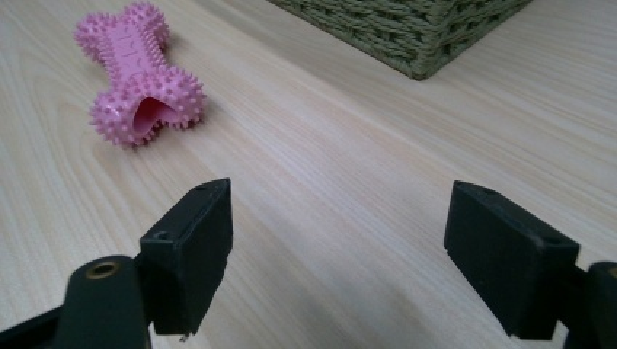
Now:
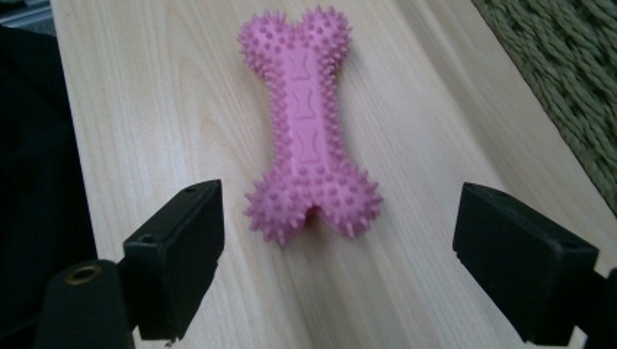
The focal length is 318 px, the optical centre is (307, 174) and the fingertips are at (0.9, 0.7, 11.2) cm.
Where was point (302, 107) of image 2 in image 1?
[126, 49]
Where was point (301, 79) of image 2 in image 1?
[124, 38]
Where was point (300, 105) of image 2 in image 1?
[124, 49]
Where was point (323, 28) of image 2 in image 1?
[137, 11]
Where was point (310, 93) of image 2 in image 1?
[132, 42]
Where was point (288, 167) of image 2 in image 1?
[119, 81]
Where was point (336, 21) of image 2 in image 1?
[147, 6]
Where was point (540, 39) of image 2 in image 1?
out of view
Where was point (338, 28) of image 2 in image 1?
[149, 10]
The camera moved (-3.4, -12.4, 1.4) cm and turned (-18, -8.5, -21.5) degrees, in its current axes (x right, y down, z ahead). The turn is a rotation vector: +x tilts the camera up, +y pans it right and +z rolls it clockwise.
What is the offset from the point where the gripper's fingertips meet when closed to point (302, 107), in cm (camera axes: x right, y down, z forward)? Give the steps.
In image 1: (126, 49)
Lens distortion: small
Without the rotation = (126, 49) rotated by (18, 8.5, 21.5) degrees = (236, -136)
Shift in y = -136 - 107 = -243 px
Pixels from centre = -136 - 174 = -310 px
Depth = (focal length * move down - pixels from centre * move ahead) / shift = (318 * (-12.4) - (-310) * 1.4) / (-243) = (-3943.2 - (-434)) / (-243) = -3509.2 / (-243) = 14.4 cm
Right of the camera = (x - centre x) * depth / focal length = (302 - 307) * 14.4 / 318 = -0.2 cm
Down from the camera = (y - centre y) * depth / focal length = (107 - 174) * 14.4 / 318 = -3.0 cm
From the fingertips = (right, down, depth) - fingertips = (-0.2, -3.0, 14.4) - (0.9, 0.7, 11.2) = (-1.1, -3.7, 3.2) cm
Between the fingers? no
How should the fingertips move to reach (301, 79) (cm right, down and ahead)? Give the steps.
In image 1: (124, 38)
Lens distortion: small
Without the rotation = (124, 38) rotated by (18, 8.5, 21.5) degrees = (237, -152)
Shift in y = -152 - 79 = -231 px
Pixels from centre = -152 - 174 = -326 px
Depth = (focal length * move down - pixels from centre * move ahead) / shift = (318 * (-12.4) - (-326) * 1.4) / (-231) = (-3943.2 - (-456.4)) / (-231) = -3486.8 / (-231) = 15.1 cm
Right of the camera = (x - centre x) * depth / focal length = (301 - 307) * 15.1 / 318 = -0.3 cm
Down from the camera = (y - centre y) * depth / focal length = (79 - 174) * 15.1 / 318 = -4.5 cm
From the fingertips = (right, down, depth) - fingertips = (-0.3, -4.5, 15.1) - (0.9, 0.7, 11.2) = (-1.2, -5.2, 3.9) cm
Between the fingers? no
